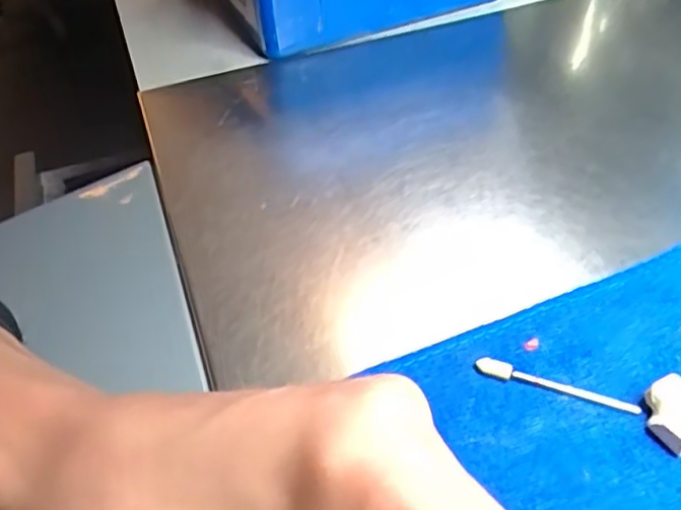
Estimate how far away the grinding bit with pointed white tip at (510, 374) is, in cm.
20.7
